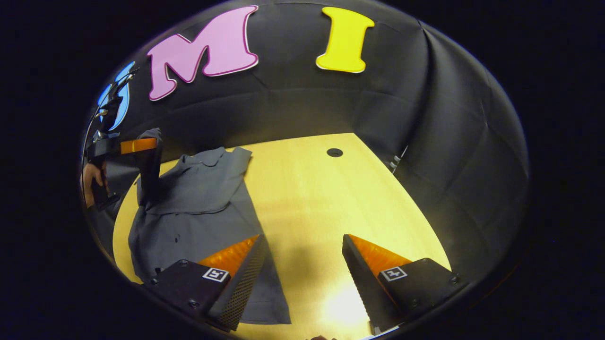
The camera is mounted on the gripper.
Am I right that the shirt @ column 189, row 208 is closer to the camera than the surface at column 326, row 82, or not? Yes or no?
yes
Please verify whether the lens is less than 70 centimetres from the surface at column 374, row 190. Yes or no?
yes
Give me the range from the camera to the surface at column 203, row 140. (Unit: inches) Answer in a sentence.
From where the picture was taken, the surface at column 203, row 140 is about 18.5 inches away.
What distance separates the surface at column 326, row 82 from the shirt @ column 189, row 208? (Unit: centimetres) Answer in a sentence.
The estimated distance from the shirt @ column 189, row 208 to the surface at column 326, row 82 is 55.9 centimetres.
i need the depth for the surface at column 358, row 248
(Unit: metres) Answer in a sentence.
The distance between the lens and the surface at column 358, row 248 is 0.108 metres.
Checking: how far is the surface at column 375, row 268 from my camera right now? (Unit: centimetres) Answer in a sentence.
In camera coordinates, the surface at column 375, row 268 has a depth of 7.4 centimetres.
